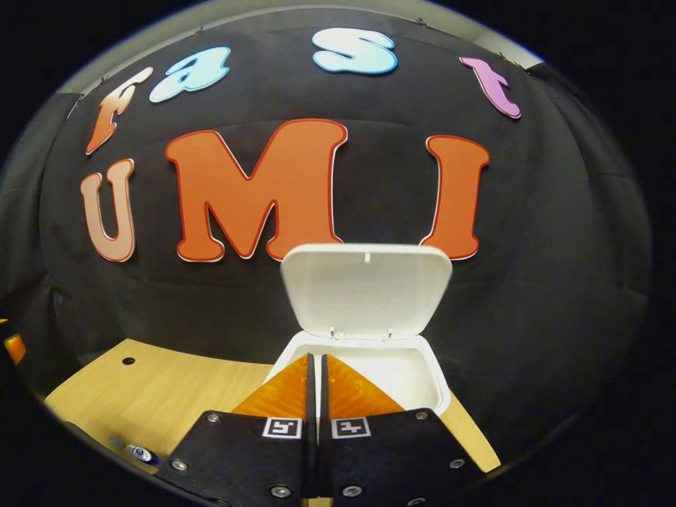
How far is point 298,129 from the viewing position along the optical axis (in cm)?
31.1

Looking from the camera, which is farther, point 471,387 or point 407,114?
point 471,387

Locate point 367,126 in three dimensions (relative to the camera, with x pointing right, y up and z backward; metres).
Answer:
(0.054, 0.236, -0.315)

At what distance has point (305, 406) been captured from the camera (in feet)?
0.257

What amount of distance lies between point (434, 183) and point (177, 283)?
54.9 cm

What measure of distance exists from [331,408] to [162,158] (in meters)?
0.492

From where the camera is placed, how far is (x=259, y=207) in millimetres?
348

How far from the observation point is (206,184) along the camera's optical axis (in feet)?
1.056

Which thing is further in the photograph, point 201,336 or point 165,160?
point 201,336

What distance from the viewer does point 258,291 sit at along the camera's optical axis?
40.0 centimetres

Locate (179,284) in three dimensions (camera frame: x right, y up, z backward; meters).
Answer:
(-0.326, -0.071, -0.382)

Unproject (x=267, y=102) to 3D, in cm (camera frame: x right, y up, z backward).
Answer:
(-11.0, 29.3, -28.8)

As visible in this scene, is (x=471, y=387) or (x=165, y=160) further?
(x=471, y=387)

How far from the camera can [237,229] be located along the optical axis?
357 mm

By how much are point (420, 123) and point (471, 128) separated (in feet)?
0.415

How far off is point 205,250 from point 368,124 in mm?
380

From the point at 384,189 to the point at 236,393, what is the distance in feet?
1.947

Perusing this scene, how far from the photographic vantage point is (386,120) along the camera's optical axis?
0.313m

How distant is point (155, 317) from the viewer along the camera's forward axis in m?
0.409

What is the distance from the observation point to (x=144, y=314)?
15.91 inches

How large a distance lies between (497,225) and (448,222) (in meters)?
0.130
